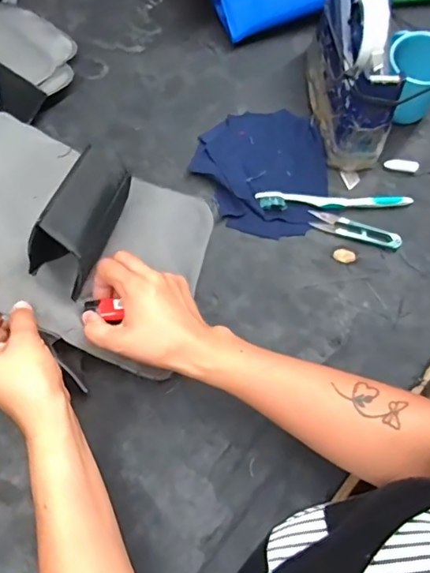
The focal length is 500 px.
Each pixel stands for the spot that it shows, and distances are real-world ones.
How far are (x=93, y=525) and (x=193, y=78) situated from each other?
0.53m

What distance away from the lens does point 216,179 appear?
0.57 meters

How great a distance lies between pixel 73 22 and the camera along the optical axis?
67.1 cm

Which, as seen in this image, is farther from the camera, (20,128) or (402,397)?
(20,128)

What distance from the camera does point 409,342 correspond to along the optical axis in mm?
517

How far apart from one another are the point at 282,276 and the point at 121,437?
23.2cm

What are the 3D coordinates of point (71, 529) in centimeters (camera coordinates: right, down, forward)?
(-9.6, 16.2, 33.4)

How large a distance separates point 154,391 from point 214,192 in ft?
0.77

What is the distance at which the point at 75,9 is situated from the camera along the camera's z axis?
68.2 cm

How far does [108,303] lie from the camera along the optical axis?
44.4 cm

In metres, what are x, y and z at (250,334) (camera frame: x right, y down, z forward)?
(0.035, 0.048, 0.512)

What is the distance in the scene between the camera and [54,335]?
42.4cm

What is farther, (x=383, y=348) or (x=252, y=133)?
(x=252, y=133)

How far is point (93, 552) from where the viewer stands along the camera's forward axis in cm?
33.4

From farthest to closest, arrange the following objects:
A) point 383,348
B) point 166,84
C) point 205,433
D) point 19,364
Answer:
point 166,84, point 383,348, point 205,433, point 19,364

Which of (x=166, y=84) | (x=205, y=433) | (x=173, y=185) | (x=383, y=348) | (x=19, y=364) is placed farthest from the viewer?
(x=166, y=84)

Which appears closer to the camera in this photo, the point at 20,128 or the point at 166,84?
the point at 20,128

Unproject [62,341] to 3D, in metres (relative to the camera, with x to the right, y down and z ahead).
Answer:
(-0.134, 0.048, 0.433)

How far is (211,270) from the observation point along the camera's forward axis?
0.54 meters

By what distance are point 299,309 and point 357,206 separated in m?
0.14

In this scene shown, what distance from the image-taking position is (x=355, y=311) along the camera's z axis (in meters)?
0.53

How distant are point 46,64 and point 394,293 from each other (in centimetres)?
48.5

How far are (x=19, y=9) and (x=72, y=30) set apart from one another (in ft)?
0.23
